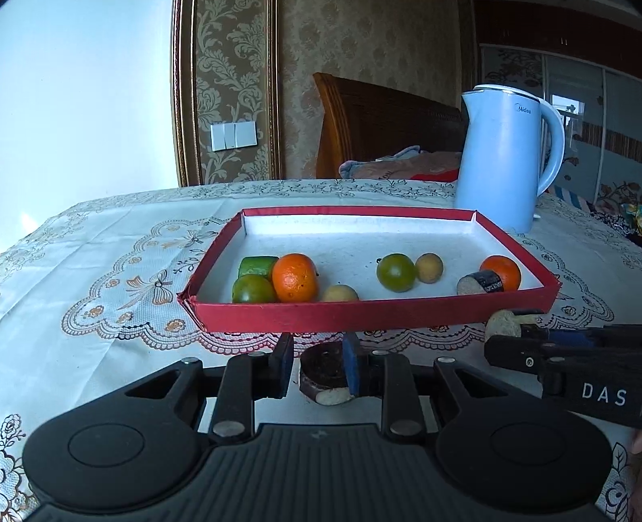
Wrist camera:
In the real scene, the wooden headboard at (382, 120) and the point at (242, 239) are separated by 1337 millimeters, point to point.
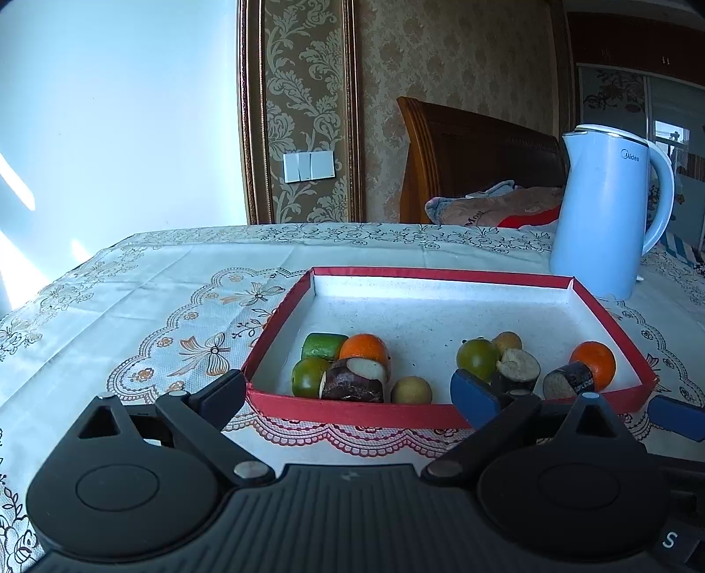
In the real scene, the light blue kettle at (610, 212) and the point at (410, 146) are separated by 956 millimeters, point to point.
